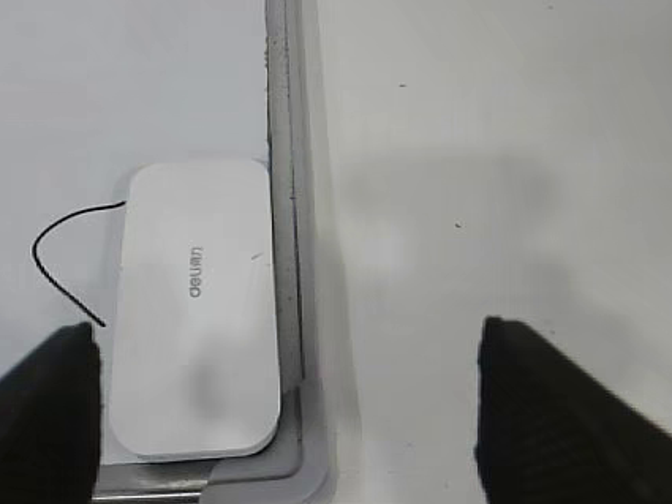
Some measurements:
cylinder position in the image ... Not in this picture
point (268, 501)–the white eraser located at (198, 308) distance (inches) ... 2.9
